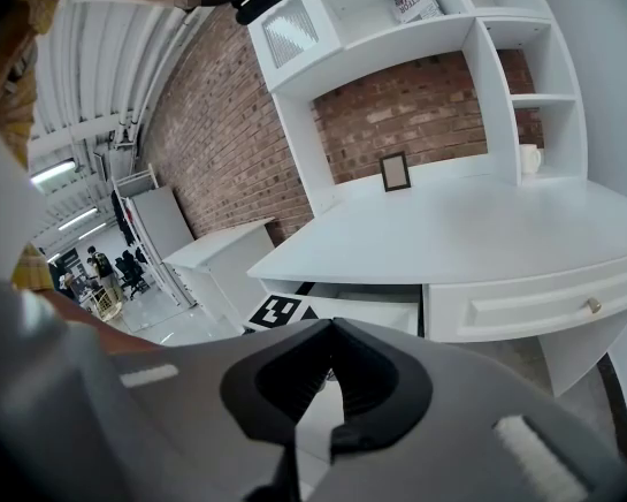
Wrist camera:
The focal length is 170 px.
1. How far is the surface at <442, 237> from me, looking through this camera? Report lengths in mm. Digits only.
257
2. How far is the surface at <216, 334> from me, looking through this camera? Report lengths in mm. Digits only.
1497
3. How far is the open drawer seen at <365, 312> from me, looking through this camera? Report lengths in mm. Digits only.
350
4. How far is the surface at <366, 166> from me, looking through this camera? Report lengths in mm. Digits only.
745
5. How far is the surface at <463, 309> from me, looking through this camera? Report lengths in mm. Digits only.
197
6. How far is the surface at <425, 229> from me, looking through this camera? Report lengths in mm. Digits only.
303
